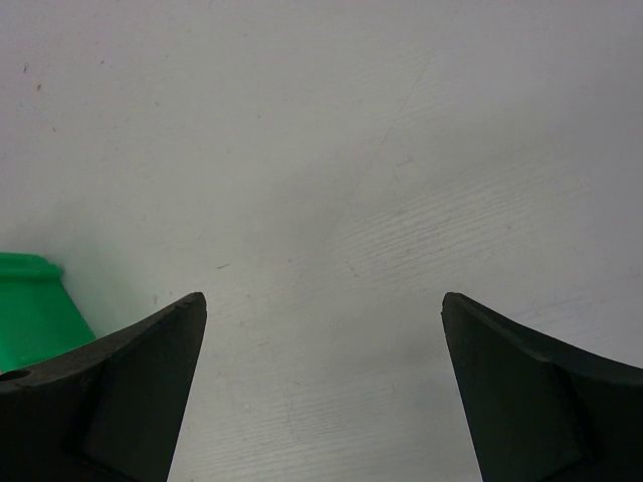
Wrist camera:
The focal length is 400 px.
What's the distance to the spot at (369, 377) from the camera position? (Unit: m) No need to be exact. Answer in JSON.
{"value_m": 0.25}
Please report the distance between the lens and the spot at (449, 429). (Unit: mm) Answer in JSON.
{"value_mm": 232}
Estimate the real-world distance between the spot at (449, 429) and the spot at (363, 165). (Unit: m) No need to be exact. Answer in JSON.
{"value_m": 0.17}
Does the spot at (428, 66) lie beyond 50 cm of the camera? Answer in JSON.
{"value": false}
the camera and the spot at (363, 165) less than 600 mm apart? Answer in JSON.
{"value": true}
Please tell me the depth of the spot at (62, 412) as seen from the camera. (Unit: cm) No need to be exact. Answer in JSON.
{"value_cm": 7}
